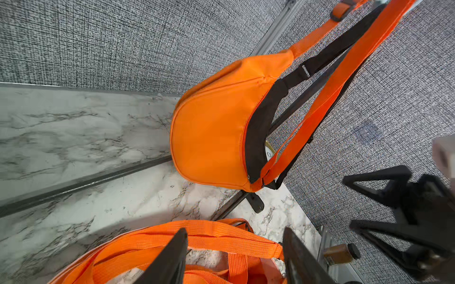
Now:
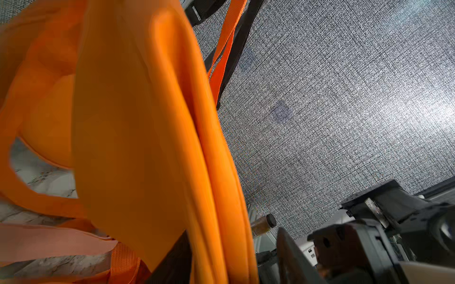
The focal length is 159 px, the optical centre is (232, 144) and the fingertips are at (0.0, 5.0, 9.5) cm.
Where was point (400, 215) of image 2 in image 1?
out of view
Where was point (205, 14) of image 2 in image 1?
[315, 71]
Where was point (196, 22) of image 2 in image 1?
[305, 78]
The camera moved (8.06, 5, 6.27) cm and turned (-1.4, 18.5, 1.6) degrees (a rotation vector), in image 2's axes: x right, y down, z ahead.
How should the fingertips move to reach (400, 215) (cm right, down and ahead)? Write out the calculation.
In image 1: out of view, so can't triangulate
Estimated depth ≈ 16.4 cm
Right of the camera ≈ 17.4 cm
Down from the camera ≈ 6.8 cm
Offset = (right, down, depth) − fingertips = (17.4, 6.8, 16.4) − (0.0, 5.0, 9.5) = (17.4, 1.8, 6.9) cm
Between the fingers? no
